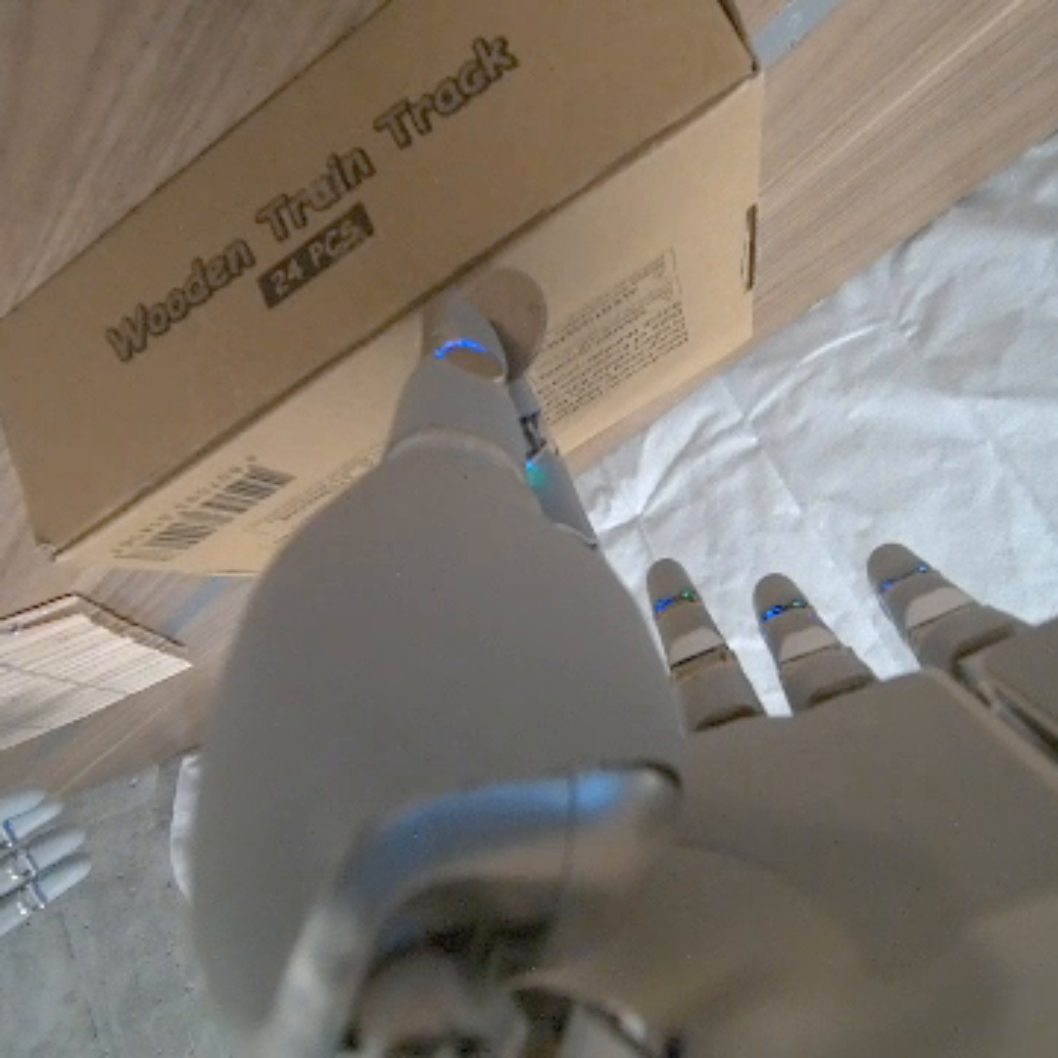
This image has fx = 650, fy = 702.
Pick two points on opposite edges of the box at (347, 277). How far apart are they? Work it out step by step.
Real size: about 20.1 cm
Edge pixels: (1, 408), (760, 123)
Size in pixels = sqrt((760 - 1)^2 + (408 - 123)^2) = 811 px
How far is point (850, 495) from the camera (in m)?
0.46
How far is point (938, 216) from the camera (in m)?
0.43
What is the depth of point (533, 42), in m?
0.14
